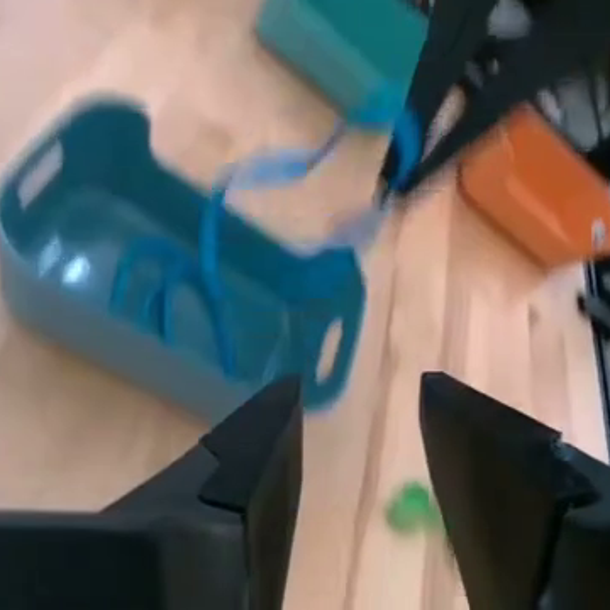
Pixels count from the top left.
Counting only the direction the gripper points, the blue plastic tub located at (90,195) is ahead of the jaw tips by 17.6 cm.
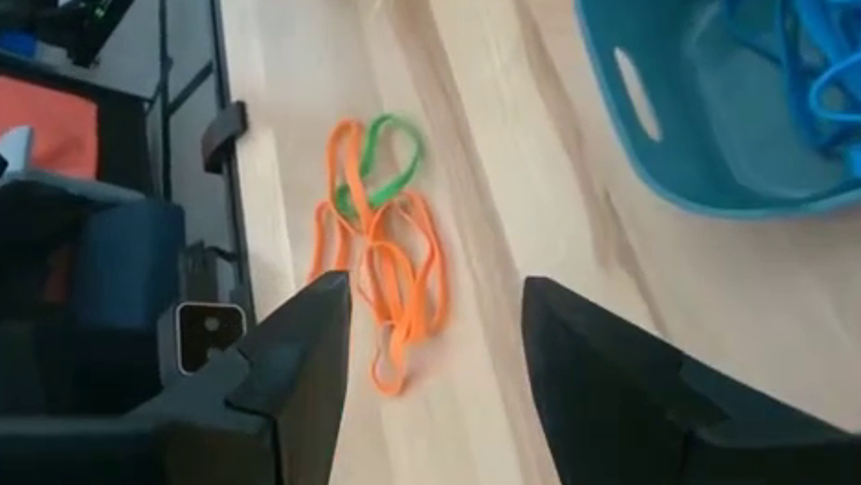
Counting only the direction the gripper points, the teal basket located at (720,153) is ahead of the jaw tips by 9.0 cm.
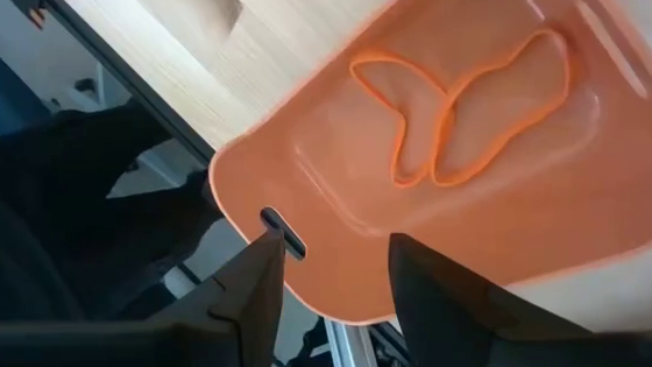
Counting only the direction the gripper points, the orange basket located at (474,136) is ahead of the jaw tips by 6.6 cm.
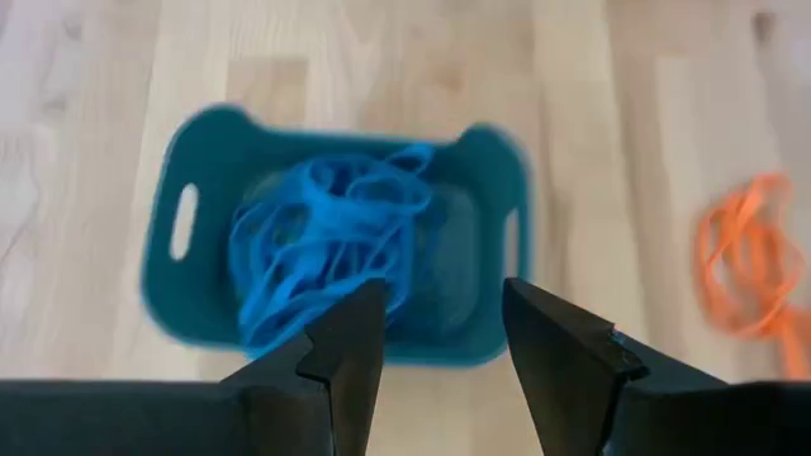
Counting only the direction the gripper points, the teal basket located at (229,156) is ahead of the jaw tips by 10.3 cm.
